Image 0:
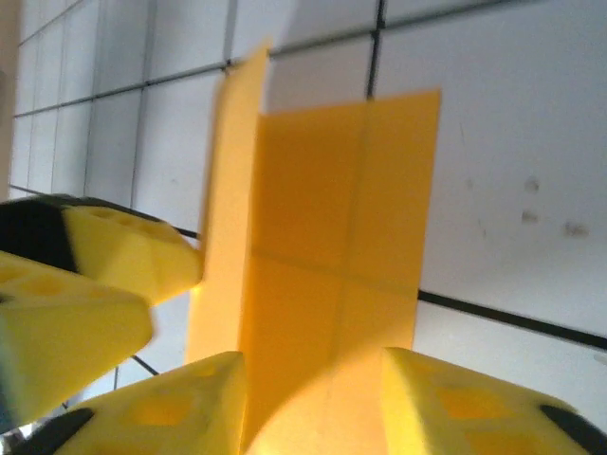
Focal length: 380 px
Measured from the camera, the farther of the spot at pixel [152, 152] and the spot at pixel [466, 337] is the spot at pixel [152, 152].
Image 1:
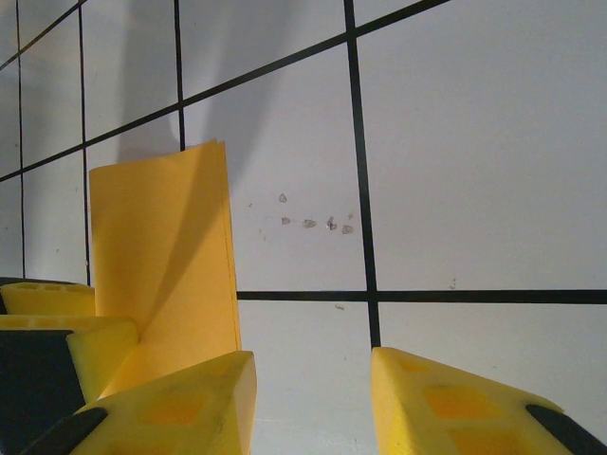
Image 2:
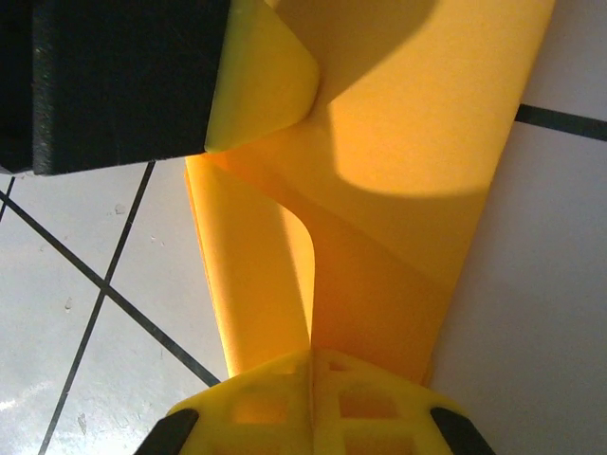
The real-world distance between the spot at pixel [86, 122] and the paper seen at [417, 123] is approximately 2.9 inches.
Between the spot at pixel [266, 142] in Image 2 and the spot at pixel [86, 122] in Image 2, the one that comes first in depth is the spot at pixel [86, 122] in Image 2.
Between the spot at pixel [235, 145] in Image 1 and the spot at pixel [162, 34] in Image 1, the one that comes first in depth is the spot at pixel [235, 145] in Image 1.
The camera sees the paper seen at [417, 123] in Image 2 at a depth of 3.6 inches.
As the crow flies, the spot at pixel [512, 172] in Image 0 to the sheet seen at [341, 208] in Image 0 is 2.6 inches.
